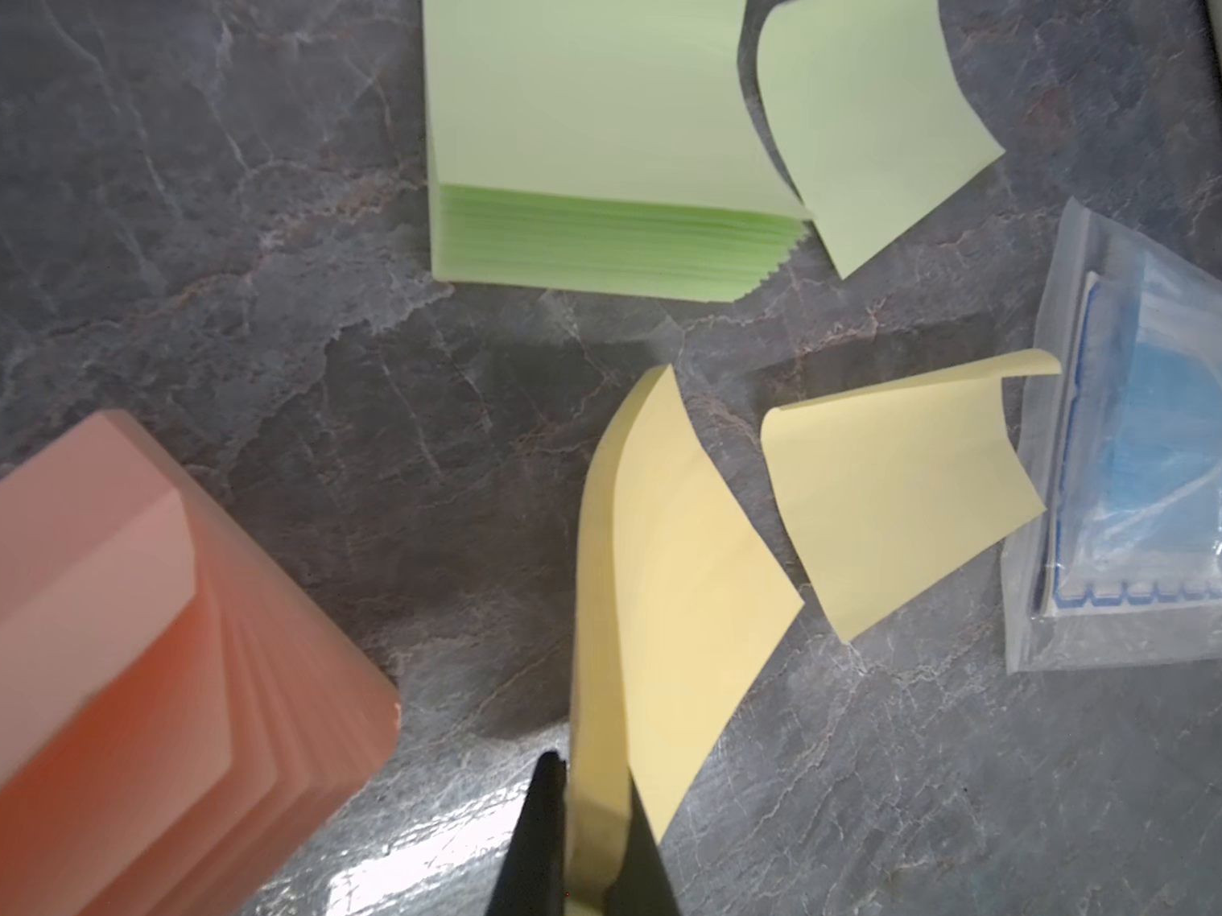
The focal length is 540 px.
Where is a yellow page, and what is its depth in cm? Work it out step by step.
Location: (903, 488)
Endpoints: (903, 379), (953, 571)
Span in pixels = sqrt((953 - 903)**2 + (571 - 379)**2) = 198 px
Actual span ~ 6.4 cm
Distance = focal length * actual span / span in pixels = 540 * 6.4 / 198 = 17.5 cm
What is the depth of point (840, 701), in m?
0.170
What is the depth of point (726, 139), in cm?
12.0
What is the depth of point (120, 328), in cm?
9.8
